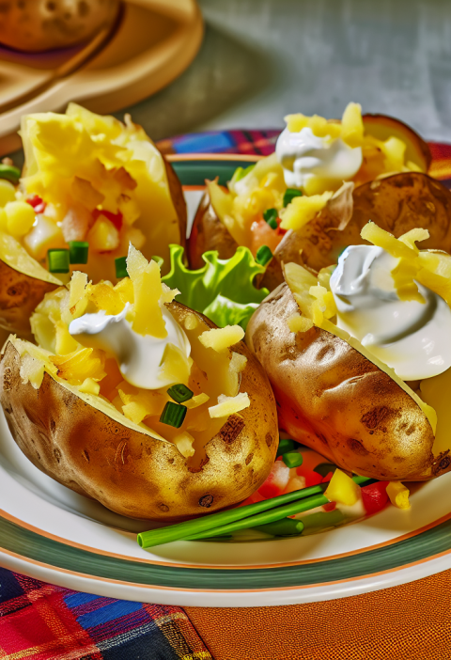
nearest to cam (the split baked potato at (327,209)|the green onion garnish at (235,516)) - the green onion garnish
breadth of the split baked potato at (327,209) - 6.3 cm
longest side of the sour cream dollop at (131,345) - 4.0 cm
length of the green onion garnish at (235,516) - 8.2 cm
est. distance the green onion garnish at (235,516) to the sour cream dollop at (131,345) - 6.9 cm
